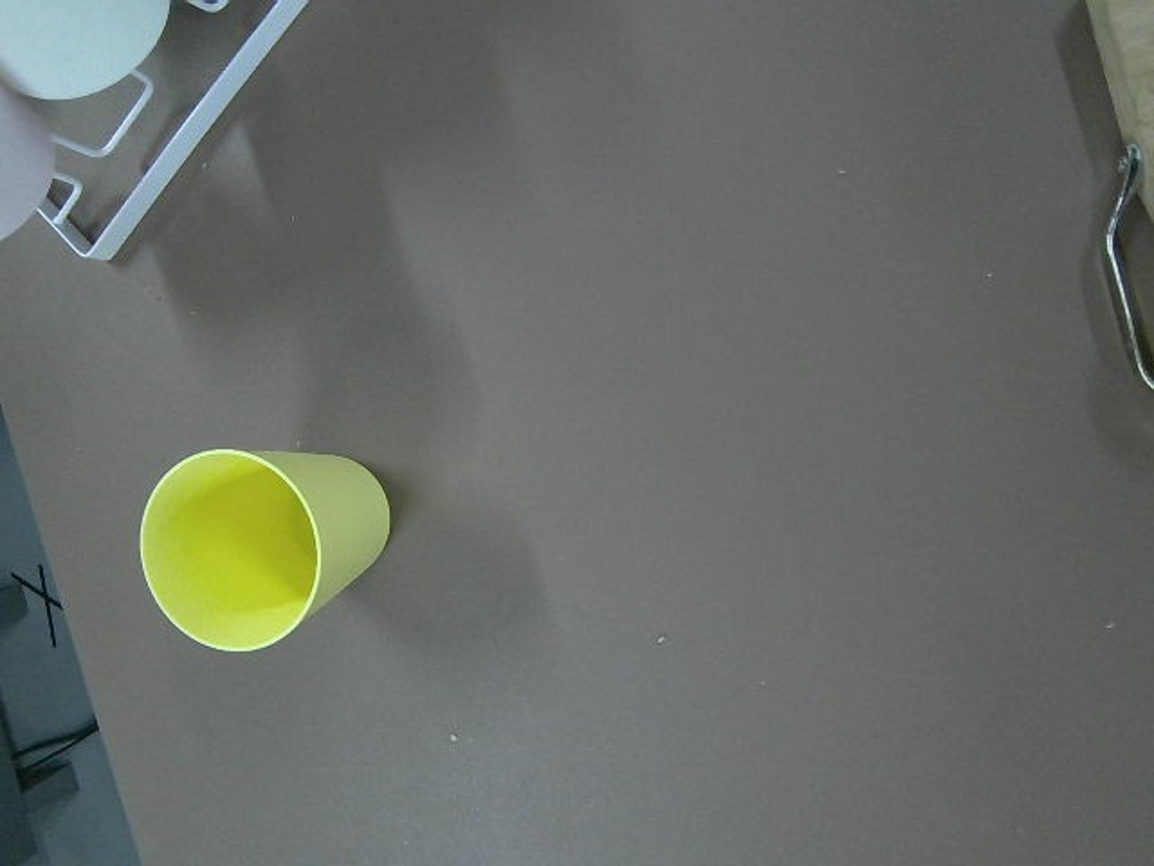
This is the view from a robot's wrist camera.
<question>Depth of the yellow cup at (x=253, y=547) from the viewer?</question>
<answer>37.3 cm</answer>
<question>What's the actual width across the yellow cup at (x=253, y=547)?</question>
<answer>9.6 cm</answer>
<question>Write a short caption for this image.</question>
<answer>Yellow cup on a mostly bare tabletop</answer>
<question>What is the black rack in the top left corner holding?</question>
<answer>The rack is white, not black, and it holds pale, rounded items.</answer>
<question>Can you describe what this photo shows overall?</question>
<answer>A plain grayish-brown tabletop is seen from above, with a yellow cup on its left side. Part of a white rack holding pale, rounded items shows in the top left corner, and a light wooden object with a metal handle is partly visible at the right edge. Beyond the table's left edge there is a darker blue-gray area with some black cables or strips.</answer>
